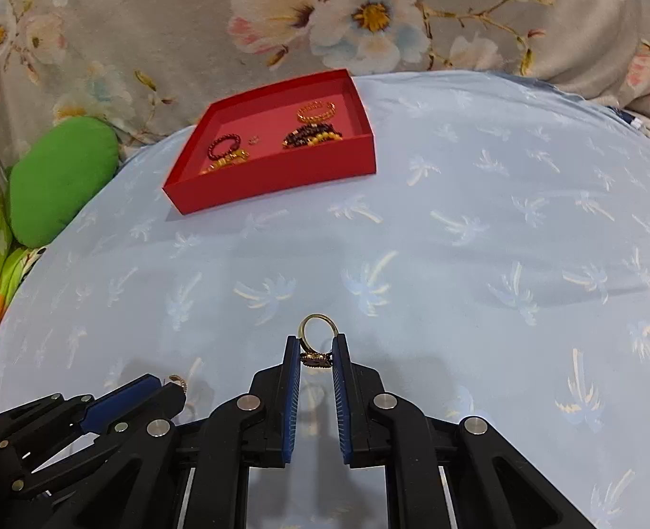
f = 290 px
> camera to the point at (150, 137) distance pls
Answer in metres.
about 0.592 m
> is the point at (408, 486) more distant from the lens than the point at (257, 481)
no
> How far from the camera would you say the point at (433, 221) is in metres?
about 0.237 m
